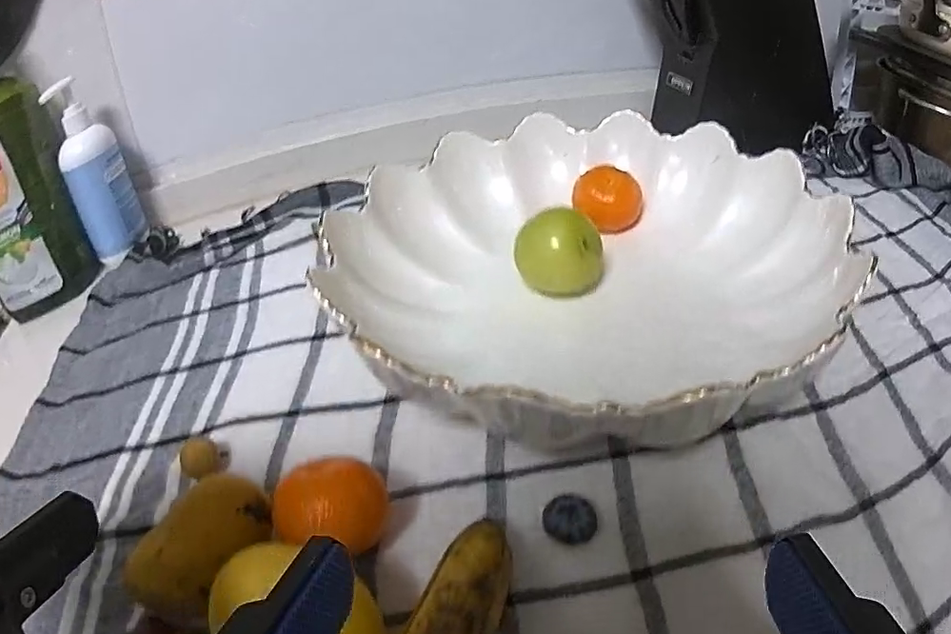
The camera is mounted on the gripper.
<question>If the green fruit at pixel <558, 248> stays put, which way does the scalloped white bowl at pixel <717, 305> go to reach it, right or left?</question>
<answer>Left</answer>
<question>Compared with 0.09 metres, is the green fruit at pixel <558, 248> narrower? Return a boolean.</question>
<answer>True</answer>
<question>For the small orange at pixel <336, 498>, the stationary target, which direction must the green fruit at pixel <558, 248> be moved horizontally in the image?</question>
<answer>Left</answer>
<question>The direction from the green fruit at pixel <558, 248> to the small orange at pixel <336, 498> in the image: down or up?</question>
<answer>Down</answer>
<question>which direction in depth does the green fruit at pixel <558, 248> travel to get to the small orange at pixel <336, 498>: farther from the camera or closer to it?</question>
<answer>Closer</answer>
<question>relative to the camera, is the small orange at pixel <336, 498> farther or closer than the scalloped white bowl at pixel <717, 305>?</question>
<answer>Closer</answer>
